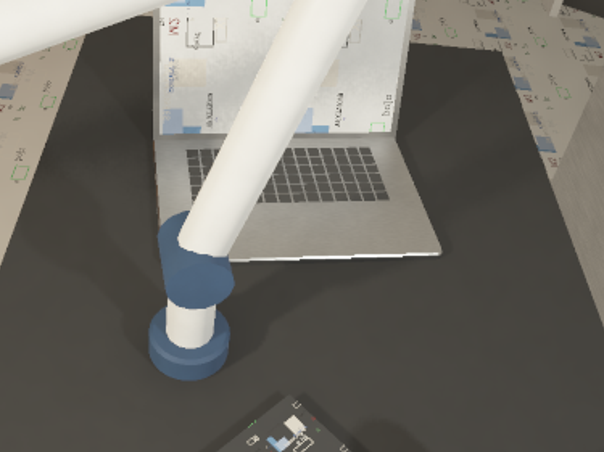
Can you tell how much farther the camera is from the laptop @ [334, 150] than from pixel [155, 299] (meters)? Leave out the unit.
0.224
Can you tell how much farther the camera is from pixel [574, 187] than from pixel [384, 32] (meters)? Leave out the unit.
0.449
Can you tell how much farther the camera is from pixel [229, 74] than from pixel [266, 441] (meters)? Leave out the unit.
0.287
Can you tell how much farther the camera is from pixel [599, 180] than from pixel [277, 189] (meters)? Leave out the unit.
0.383
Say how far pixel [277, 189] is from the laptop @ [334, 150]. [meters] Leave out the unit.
0.123
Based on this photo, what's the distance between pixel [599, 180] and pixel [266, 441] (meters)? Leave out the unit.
0.904
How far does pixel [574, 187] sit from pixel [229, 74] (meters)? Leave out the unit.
0.776
